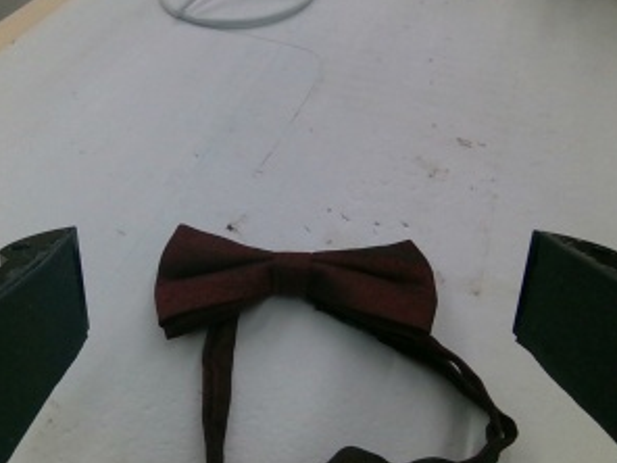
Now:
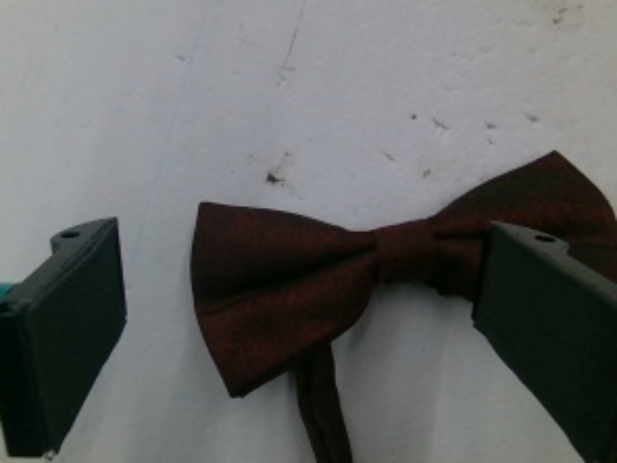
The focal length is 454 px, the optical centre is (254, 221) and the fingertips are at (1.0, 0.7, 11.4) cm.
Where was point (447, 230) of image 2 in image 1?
[320, 259]
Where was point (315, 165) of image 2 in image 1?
[259, 225]
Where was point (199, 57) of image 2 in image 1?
[207, 156]
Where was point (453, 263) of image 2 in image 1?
[320, 275]
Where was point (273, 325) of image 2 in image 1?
[199, 291]
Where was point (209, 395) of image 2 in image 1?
[151, 341]
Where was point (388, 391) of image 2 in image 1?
[268, 367]
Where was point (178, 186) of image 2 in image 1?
[170, 221]
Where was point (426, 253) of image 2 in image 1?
[303, 267]
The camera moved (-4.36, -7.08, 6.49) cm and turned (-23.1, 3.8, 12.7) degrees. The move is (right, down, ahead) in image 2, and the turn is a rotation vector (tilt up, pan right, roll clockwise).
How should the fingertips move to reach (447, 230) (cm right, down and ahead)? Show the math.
Match in image 1: (320, 259)
Lens distortion: small
With the camera's turn undone = (320, 259) rotated by (23.1, -3.8, -12.7) degrees = (278, 59)
Disparity in y = 59 − 230 = -171 px
Pixels from centre = 59 − 221 = -162 px
Depth = (focal length × move down − pixels from centre × move ahead) / disparity = (454 × (-7.08) − (-162) × 6.49) / (-171) = (-3214.32 − (-1051.38)) / (-171) = -2162.94 / (-171) = 12.6 cm
Right of the camera = (x − centre x) × depth / focal length = (447 − 254) × 12.6 / 454 = 5.4 cm
Down from the camera = (y − centre y) × depth / focal length = (230 − 221) × 12.6 / 454 = 0.2 cm
From the fingertips = (right, down, depth) − fingertips = (5.4, 0.2, 12.6) − (1.0, 0.7, 11.4) = (4.4, -0.5, 1.2) cm
Would the fingertips close on that exact spot? maybe
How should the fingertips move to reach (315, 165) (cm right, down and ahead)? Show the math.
Match in image 1: (259, 225)
Lens distortion: small
With the camera's turn undone = (259, 225) rotated by (23.1, -3.8, -12.7) degrees = (207, 36)
Disparity in y = 36 − 165 = -129 px
Pixels from centre = 36 − 221 = -185 px
Depth = (focal length × move down − pixels from centre × move ahead) / disparity = (454 × (-7.08) − (-185) × 6.49) / (-129) = (-3214.32 − (-1200.65)) / (-129) = -2013.67 / (-129) = 15.6 cm
Right of the camera = (x − centre x) × depth / focal length = (315 − 254) × 15.6 / 454 = 2.1 cm
Down from the camera = (y − centre y) × depth / focal length = (165 − 221) × 15.6 / 454 = -1.9 cm
From the fingertips = (right, down, depth) − fingertips = (2.1, -1.9, 15.6) − (1.0, 0.7, 11.4) = (1.1, -2.6, 4.2) cm
Would the fingertips close on that exact spot? no
